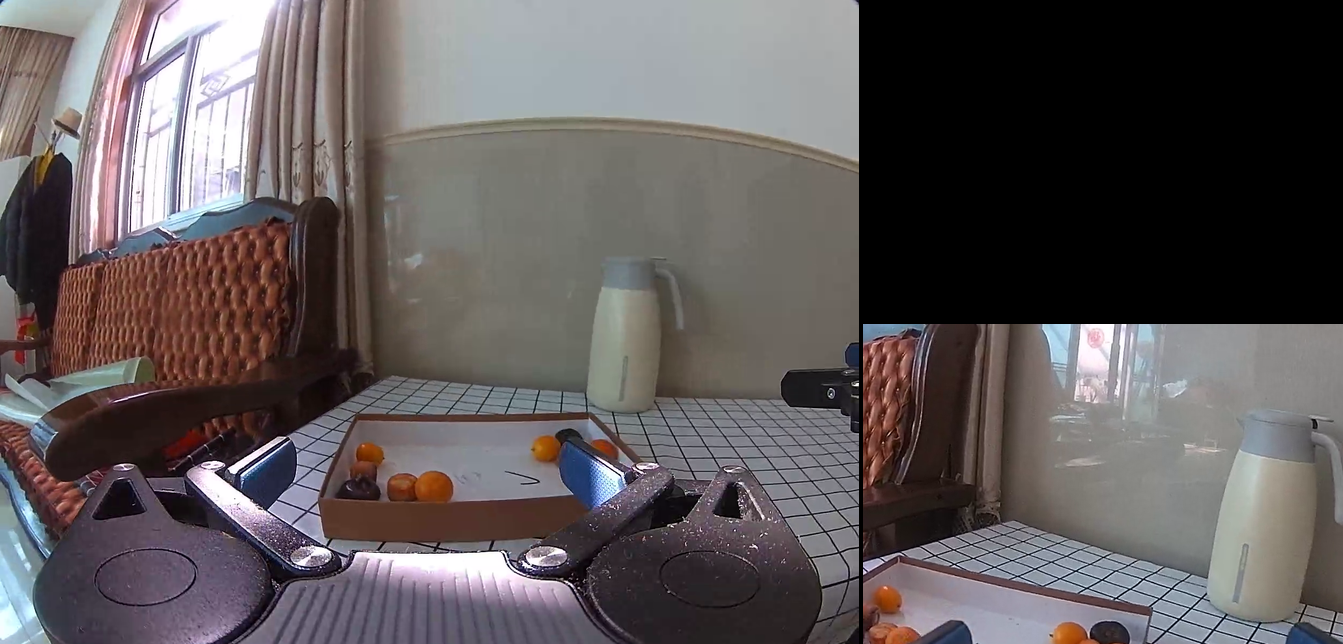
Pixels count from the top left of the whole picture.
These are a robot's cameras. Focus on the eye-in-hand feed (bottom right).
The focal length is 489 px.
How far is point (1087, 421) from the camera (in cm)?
86.6
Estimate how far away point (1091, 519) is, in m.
0.89
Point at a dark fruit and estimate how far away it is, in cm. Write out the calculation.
Position in the image: (1108, 632)
Edges: (1088, 635), (1128, 632)
Span in the image = √((1128 - 1088)² + (635 - 632)²) = 40 px
Physical span ≈ 4.3 cm
Depth = focal length · physical span / span in the image = 489 · 4.3 / 40 = 52.6 cm
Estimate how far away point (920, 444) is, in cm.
84.1
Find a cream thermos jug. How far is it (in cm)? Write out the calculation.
Position in the image: (1264, 525)
Edges: (1256, 621), (1305, 415)
Span in the image = √((1305 - 1256)² + (621 - 415)²) = 212 px
Physical span ≈ 27.2 cm
Depth = focal length · physical span / span in the image = 489 · 27.2 / 212 = 62.7 cm
